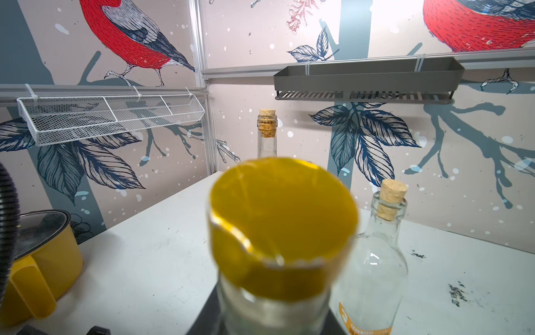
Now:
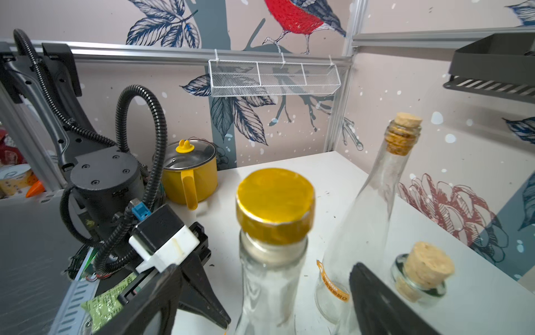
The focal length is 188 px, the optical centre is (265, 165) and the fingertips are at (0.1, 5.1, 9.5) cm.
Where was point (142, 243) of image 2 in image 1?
out of view
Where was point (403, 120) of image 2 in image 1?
[265, 112]
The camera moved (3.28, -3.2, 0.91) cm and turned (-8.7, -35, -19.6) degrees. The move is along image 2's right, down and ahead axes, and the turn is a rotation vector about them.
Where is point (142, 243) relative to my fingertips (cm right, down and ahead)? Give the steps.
Match in image 1: out of view, so can't triangulate
Depth ≈ 15.2 cm
Right of the camera ≈ -10.0 cm
Down from the camera ≈ 5.9 cm
Offset = (right, down, depth) − fingertips = (-10.0, 5.9, 15.2) − (0.1, 5.1, 9.5) = (-10.1, 0.8, 5.7) cm
Would closing now pinch that exact spot? no
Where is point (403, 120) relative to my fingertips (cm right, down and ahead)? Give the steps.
Match in image 1: (265, 112)
Lens distortion: small
Corrected for the turn = (265, 112) rotated by (8.7, 35, 19.6) degrees = (432, 89)
Disparity in y = 89 − 120 = -31 px
Pixels from centre = 89 − 165 = -76 px
Depth = (focal length × move down − pixels from centre × move ahead) / disparity = (188 × (-3.2) − (-76) × 0.91) / (-31) = (-601.6 − (-69.16)) / (-31) = -532.44 / (-31) = 17.2 cm
Right of the camera ≈ 12.6 cm
Down from the camera ≈ -3.9 cm
Offset = (right, down, depth) − fingertips = (12.6, -3.9, 17.2) − (0.1, 5.1, 9.5) = (12.5, -9.0, 7.7) cm
Would closing now pinch that exact spot? no
